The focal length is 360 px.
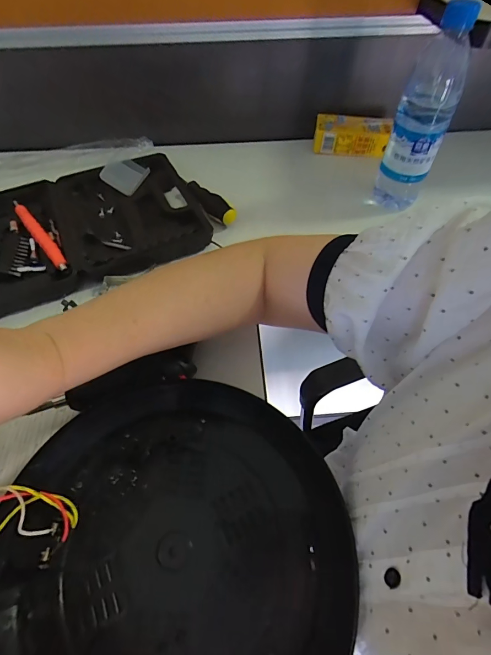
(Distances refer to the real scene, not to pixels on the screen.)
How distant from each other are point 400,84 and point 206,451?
64.3 cm

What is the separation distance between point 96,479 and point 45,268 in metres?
0.260

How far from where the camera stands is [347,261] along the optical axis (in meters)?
0.272

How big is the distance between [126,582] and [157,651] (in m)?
0.048

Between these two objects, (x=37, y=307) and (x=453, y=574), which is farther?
(x=37, y=307)

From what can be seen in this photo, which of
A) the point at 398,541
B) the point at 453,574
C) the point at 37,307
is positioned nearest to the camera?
the point at 453,574

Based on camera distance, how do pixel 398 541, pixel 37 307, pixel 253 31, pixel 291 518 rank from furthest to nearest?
pixel 253 31
pixel 37 307
pixel 291 518
pixel 398 541

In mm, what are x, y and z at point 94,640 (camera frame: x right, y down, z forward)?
(-104, 215, 248)

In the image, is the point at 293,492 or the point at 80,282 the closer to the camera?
the point at 293,492

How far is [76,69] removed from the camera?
596mm

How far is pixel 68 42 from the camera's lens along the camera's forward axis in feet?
1.627

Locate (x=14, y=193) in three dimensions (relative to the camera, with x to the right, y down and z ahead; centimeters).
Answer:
(-32.9, -19.1, 50.7)

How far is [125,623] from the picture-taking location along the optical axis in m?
0.253

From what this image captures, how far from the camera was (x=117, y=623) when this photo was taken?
253 millimetres

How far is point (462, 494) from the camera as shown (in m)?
0.213

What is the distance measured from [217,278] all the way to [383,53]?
501 mm

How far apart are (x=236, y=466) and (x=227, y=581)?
0.080 meters

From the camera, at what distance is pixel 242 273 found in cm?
31.7

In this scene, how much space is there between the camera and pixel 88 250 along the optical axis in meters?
0.436

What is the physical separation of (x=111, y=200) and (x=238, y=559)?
47.8 centimetres

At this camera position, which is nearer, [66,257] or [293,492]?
[293,492]

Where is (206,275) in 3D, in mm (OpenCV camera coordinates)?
(-34, -46, 312)

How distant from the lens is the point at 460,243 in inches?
8.18
